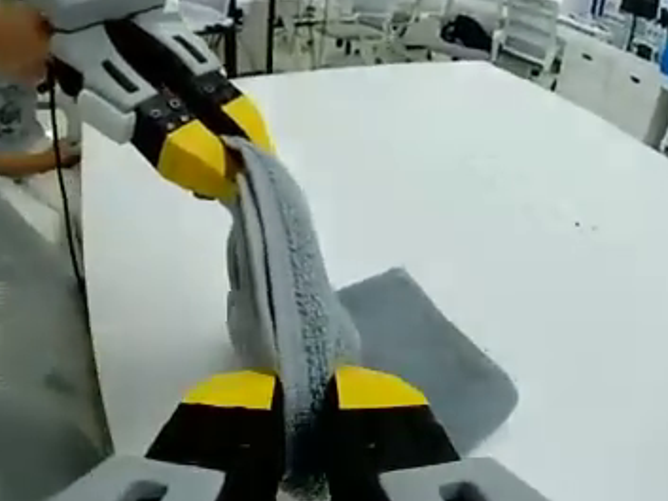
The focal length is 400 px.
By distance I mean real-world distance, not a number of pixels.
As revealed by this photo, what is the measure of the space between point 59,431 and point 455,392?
29.6 centimetres

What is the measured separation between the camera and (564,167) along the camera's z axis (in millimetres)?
654

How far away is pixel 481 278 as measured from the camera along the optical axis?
1.390 ft

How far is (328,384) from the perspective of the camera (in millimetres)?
104

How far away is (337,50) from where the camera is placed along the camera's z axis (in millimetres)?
3335

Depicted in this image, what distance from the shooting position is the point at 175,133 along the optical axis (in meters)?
0.156

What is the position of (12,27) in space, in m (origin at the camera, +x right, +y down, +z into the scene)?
(-0.175, -0.117, 0.140)

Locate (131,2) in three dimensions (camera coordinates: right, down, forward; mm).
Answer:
(-105, -128, 160)

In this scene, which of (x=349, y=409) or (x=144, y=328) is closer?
(x=349, y=409)

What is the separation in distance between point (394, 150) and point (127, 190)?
0.410m

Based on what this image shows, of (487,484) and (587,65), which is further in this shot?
(587,65)

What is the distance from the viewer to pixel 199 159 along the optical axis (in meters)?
0.159

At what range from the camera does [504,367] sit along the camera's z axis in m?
0.338

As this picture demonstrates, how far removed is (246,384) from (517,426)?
28.9cm

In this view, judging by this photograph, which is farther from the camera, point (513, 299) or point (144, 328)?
point (513, 299)

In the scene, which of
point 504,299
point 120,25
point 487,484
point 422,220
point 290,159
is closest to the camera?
point 487,484

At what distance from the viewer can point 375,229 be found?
0.472 metres

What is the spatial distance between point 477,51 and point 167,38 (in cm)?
274.1

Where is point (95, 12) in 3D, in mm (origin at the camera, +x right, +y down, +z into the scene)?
(-117, -115, 146)

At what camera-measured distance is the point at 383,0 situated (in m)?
3.105

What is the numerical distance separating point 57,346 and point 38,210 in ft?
1.810

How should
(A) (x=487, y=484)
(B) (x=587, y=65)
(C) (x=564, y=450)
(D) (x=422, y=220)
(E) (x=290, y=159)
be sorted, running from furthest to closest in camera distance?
(B) (x=587, y=65) > (E) (x=290, y=159) > (D) (x=422, y=220) > (C) (x=564, y=450) > (A) (x=487, y=484)

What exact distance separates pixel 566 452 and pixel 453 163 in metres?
0.466
